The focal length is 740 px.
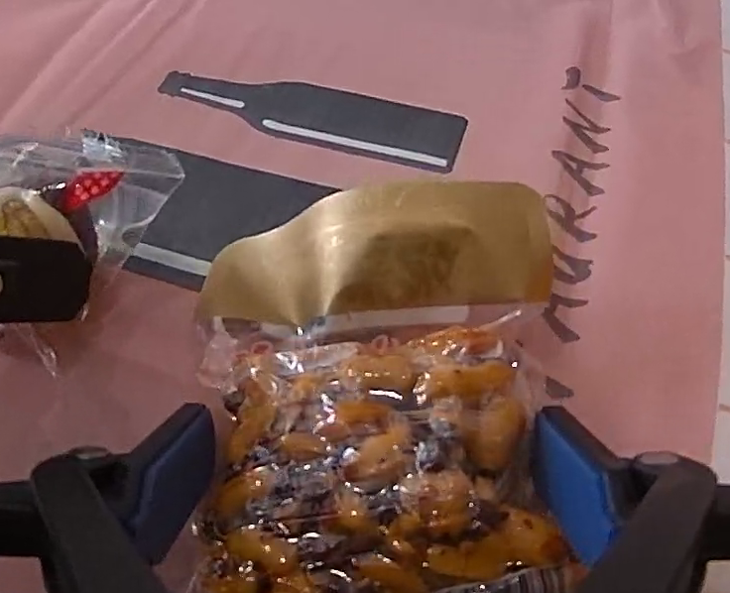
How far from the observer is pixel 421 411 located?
0.432ft

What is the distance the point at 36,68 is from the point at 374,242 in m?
0.169

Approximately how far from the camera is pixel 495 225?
0.148m

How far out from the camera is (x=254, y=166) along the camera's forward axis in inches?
8.36

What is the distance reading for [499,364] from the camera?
0.454 feet

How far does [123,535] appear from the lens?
7.6 centimetres

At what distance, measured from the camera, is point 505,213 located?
0.149m

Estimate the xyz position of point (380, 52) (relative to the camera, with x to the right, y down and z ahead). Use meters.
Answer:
(0.005, -0.081, 0.239)

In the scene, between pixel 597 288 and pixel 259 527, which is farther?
pixel 597 288

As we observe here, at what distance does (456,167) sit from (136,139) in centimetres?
9.8

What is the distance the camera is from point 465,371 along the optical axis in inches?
5.32

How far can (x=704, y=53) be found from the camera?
0.792 ft

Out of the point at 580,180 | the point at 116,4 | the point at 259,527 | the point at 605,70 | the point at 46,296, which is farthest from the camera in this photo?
the point at 116,4

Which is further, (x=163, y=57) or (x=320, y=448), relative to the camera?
(x=163, y=57)

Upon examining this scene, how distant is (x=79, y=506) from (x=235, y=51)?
0.193 meters

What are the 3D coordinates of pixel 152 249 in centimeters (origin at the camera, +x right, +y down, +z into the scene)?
(-5.8, -1.2, 19.7)

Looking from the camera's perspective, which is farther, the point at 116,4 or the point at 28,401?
the point at 116,4

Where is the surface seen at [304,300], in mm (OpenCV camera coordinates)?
(-12, 1, 148)

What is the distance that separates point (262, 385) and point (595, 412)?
0.264ft

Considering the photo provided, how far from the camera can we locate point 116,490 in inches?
3.86

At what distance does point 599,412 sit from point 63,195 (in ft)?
0.444

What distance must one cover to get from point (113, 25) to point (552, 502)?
0.227 meters

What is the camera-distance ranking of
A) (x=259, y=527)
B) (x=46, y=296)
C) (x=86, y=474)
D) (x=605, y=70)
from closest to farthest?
(x=86, y=474)
(x=259, y=527)
(x=46, y=296)
(x=605, y=70)
